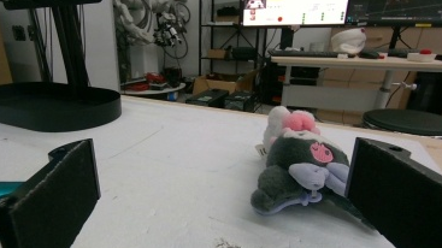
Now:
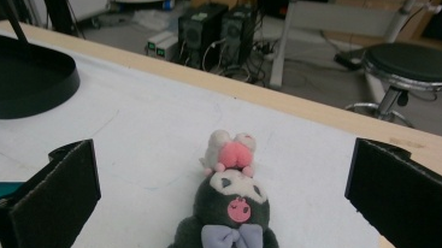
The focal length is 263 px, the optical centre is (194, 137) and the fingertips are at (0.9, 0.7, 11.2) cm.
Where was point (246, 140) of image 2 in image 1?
[304, 113]
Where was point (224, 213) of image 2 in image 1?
[309, 153]
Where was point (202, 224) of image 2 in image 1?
[287, 166]
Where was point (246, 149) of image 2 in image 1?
[308, 117]
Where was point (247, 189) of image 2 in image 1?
[322, 138]
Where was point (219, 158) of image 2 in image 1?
[285, 124]
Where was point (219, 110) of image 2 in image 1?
[258, 125]
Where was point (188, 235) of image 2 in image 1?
[274, 177]
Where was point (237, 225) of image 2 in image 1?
[324, 164]
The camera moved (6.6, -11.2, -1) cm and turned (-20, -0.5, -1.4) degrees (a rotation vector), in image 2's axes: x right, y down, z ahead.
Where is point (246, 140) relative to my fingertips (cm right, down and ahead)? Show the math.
In image 1: (304, 113)
Lens distortion: small
With the camera's turn undone = (304, 113) rotated by (20, 0.5, 1.4) degrees = (320, 16)
Parallax in y = 16 - 140 = -124 px
Pixels from centre = 16 - 137 = -121 px
Depth = (focal length · move down - pixels from centre · move ahead) / parallax = (263 · (-11.2) - (-121) · (-1)) / (-124) = (-2945.6 - 121) / (-124) = -3066.6 / (-124) = 24.7 cm
Right of the camera = (x - centre x) · depth / focal length = (246 - 194) · 24.7 / 263 = 4.9 cm
Down from the camera = (y - centre y) · depth / focal length = (140 - 137) · 24.7 / 263 = 0.3 cm
Offset = (right, down, depth) - fingertips = (4.9, 0.3, 24.7) - (0.9, 0.7, 11.2) = (4.0, -0.4, 13.5) cm
Between the fingers? no
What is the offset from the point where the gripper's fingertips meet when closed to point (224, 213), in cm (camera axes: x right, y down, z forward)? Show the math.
In image 1: (309, 153)
Lens distortion: small
With the camera's turn undone = (309, 153) rotated by (20, 0.5, 1.4) degrees = (317, 62)
Parallax in y = 62 - 213 = -151 px
Pixels from centre = 62 - 137 = -75 px
Depth = (focal length · move down - pixels from centre · move ahead) / parallax = (263 · (-11.2) - (-75) · (-1)) / (-151) = (-2945.6 - 75) / (-151) = -3020.6 / (-151) = 20.0 cm
Right of the camera = (x - centre x) · depth / focal length = (224 - 194) · 20.0 / 263 = 2.3 cm
Down from the camera = (y - centre y) · depth / focal length = (213 - 137) · 20.0 / 263 = 5.8 cm
Offset = (right, down, depth) - fingertips = (2.3, 5.8, 20.0) - (0.9, 0.7, 11.2) = (1.4, 5.1, 8.8) cm
Between the fingers? no
